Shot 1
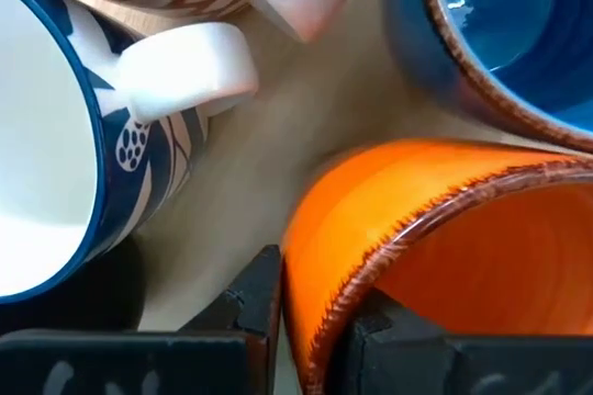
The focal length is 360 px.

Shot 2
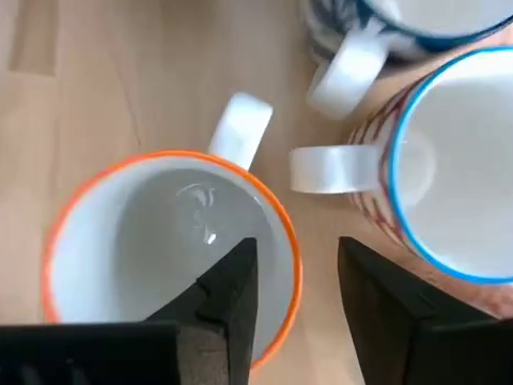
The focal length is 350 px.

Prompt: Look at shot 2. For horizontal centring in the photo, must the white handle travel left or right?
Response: left

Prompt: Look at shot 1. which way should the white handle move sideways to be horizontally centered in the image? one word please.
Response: right

